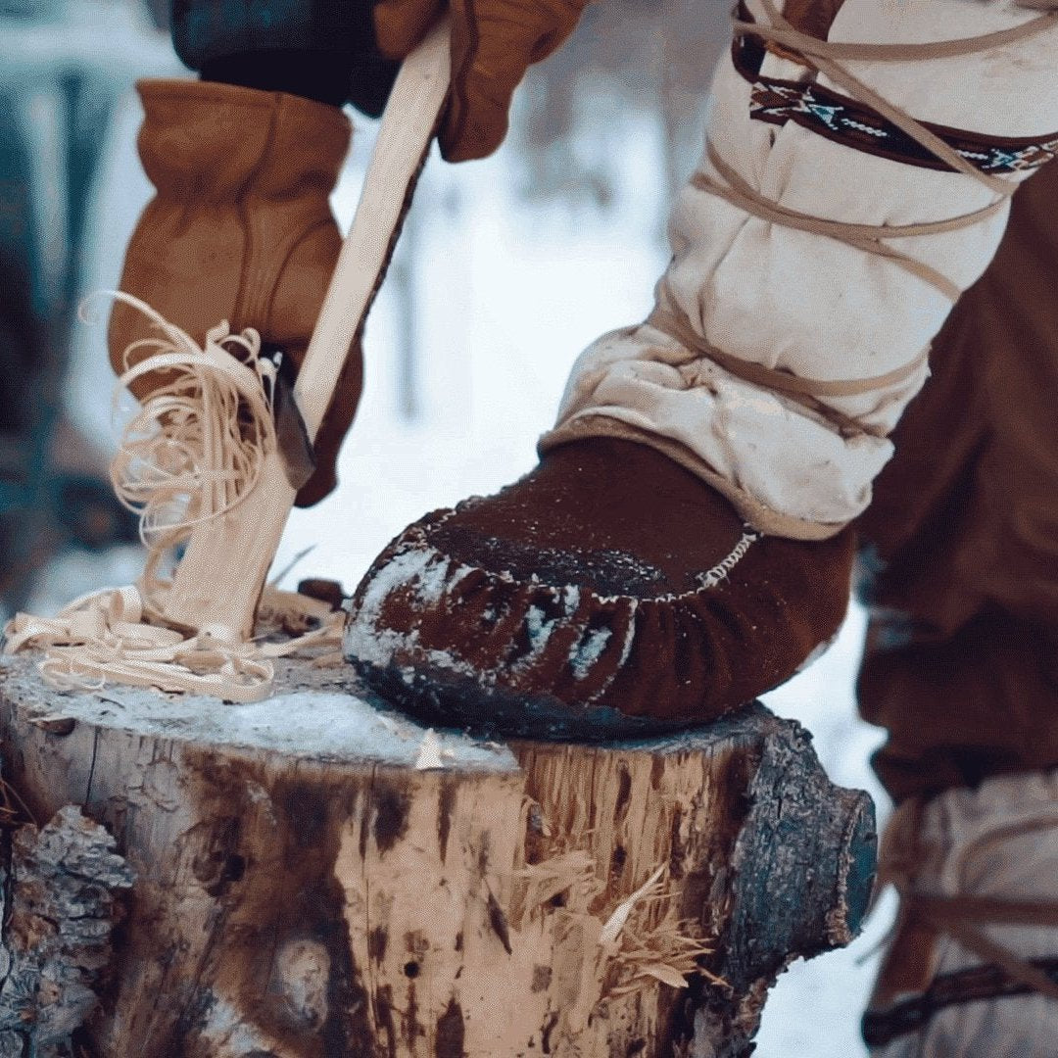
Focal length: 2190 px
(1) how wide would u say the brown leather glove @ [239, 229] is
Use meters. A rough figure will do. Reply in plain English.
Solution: Somewhere near 0.11 m.
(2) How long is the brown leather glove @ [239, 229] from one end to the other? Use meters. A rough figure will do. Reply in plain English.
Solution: I'd say 0.23 m.
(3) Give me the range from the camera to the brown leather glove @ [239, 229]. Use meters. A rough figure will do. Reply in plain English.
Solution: 1.17 m, roughly.
